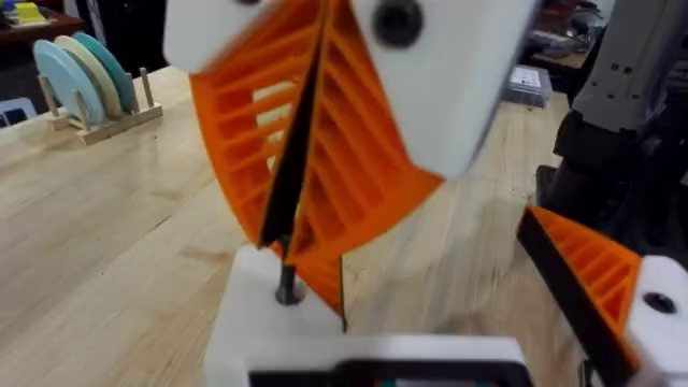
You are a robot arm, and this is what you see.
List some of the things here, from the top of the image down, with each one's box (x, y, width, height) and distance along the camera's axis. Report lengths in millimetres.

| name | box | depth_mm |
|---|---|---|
| light blue plastic object | [73, 32, 61, 80] | 538 |
| cream plate | [55, 35, 68, 83] | 490 |
| light blue plastic object | [33, 40, 72, 85] | 487 |
| white plastic device | [204, 246, 321, 141] | 102 |

